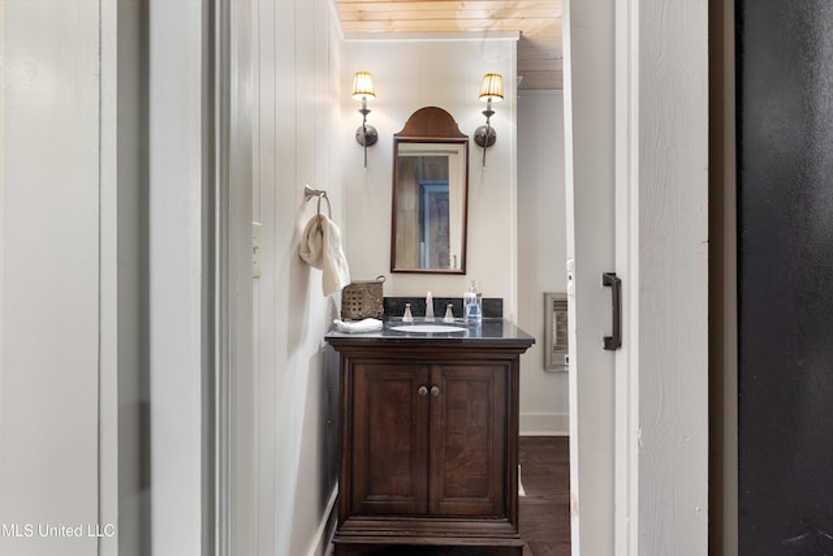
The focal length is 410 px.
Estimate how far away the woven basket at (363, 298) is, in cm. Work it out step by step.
Opposite edges: (379, 276), (379, 319)
Real size ~ 21.9 cm
Size in the image = 319 - 276 = 43 px
Distance = focal length * real size / size in the image = 410 * 21.9 / 43 = 208.8 cm
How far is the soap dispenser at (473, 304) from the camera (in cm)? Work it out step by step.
Opposite edges: (472, 280), (473, 323)
Real size ~ 23.3 cm
Size in the image = sqrt((473 - 472)**2 + (323 - 280)**2) = 43 px
Distance = focal length * real size / size in the image = 410 * 23.3 / 43 = 222.2 cm
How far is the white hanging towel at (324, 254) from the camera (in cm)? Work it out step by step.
Opposite edges: (314, 214), (332, 294)
Real size ~ 30.5 cm
Size in the image = sqrt((332 - 314)**2 + (294 - 214)**2) = 82 px
Distance = focal length * real size / size in the image = 410 * 30.5 / 82 = 152.5 cm
